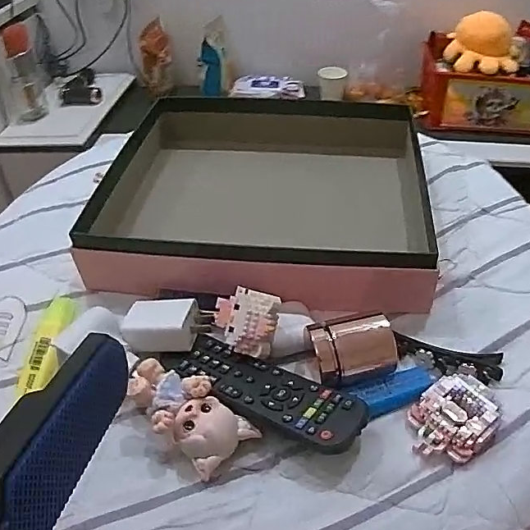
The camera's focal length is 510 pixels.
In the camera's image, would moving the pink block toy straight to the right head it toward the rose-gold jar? yes
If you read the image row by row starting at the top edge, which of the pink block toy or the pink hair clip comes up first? the pink block toy
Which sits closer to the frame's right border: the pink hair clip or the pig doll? the pink hair clip
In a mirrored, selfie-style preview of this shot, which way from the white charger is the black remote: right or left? left
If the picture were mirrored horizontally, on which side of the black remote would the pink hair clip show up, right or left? left
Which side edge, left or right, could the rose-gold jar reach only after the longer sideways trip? left
